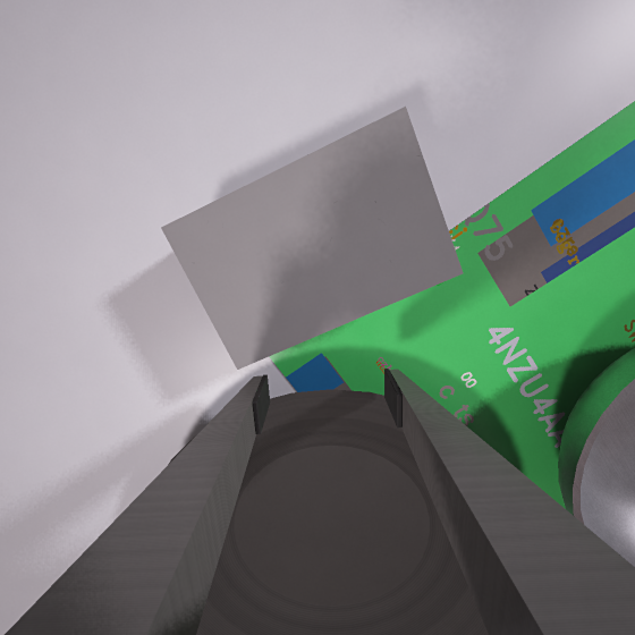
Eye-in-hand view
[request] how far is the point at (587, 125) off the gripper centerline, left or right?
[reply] Just about 4.2 inches right.
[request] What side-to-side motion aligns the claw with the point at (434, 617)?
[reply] From here, 2.4 inches right.
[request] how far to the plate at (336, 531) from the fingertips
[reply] About 3.9 inches from the plate at (336, 531).
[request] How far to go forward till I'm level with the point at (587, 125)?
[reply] About 1.2 inches along the axis.
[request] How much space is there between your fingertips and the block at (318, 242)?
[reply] Around 2.2 inches to the block at (318, 242).
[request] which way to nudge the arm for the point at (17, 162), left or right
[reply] The answer is left.
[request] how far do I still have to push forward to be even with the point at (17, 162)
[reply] About 1.3 inches along the axis.
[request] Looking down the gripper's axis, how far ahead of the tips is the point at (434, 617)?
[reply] That'd be 0.5 inches.
